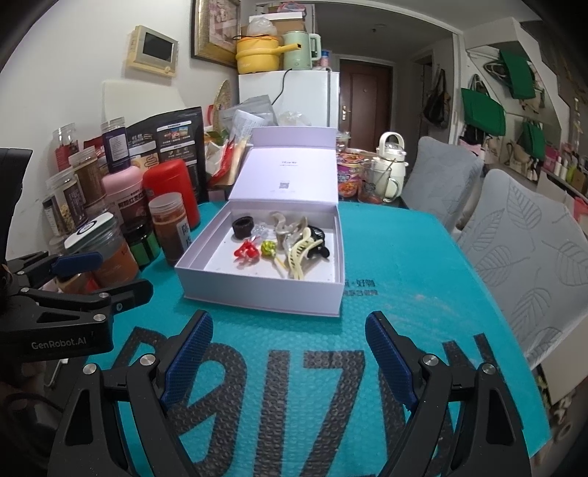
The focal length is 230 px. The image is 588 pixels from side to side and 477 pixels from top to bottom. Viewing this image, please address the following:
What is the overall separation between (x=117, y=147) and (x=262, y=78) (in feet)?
2.879

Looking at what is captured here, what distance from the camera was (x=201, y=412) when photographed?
0.174 m

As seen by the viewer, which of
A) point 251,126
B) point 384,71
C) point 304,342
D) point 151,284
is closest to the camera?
point 151,284

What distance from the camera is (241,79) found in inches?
35.35

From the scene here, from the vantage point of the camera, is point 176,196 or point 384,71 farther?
point 384,71

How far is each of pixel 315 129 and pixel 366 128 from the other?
3.610 m

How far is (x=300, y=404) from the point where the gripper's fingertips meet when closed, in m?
0.133

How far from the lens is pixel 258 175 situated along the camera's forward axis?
19.12 inches

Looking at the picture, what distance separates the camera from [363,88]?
295.6cm

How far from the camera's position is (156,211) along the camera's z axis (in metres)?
0.304

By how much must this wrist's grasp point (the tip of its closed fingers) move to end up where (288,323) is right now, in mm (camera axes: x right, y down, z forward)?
(-2, 55, 146)

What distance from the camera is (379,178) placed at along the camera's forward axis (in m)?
0.524

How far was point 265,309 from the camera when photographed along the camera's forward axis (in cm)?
29.1

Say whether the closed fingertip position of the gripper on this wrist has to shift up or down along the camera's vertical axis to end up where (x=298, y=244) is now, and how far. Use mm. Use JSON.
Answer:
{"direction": "up", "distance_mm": 46}

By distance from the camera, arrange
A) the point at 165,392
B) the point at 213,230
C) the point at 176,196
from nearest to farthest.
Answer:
the point at 165,392, the point at 176,196, the point at 213,230

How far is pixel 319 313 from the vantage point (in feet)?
0.922

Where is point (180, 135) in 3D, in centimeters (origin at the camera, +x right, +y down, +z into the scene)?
(-25.8, -27.4, 44.5)

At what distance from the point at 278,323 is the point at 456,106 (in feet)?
6.898

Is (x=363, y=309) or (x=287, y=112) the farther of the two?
(x=287, y=112)

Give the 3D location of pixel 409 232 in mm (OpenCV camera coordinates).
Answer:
(261, -40, 438)

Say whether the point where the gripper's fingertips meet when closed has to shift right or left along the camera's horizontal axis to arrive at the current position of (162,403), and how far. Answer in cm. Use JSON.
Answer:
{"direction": "left", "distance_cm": 4.5}

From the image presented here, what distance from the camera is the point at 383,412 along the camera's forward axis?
0.172 meters

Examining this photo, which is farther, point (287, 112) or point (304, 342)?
point (287, 112)

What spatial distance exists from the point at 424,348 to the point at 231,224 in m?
0.416

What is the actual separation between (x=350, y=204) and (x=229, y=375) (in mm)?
452

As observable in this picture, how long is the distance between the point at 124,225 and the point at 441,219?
2.962ft

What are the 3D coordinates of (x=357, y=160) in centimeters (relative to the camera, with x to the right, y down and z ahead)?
(18.9, -25.2, 57.6)
